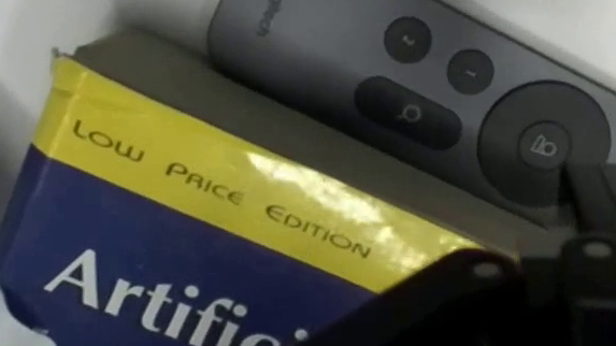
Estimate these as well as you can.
- Depth to the grey oblong plastic remote at (440, 74), please. Answer in a sentence.
- The photo places the grey oblong plastic remote at (440, 74) at a depth of 21.8 centimetres.
- Can you tell how far the spot at (86, 99) is from the camera? Answer in a sentence.
- The spot at (86, 99) appears at a camera distance of 19.1 centimetres.
- If I'm looking through this camera, how far away is the thick blue-and-yellow book at (171, 249)? Answer in a sentence.
- The z-distance from the camera to the thick blue-and-yellow book at (171, 249) is 20.4 centimetres.
- The spot at (497, 224) — depth? Answer in a sentence.
- Measured from the camera, the spot at (497, 224) is 21.3 centimetres away.
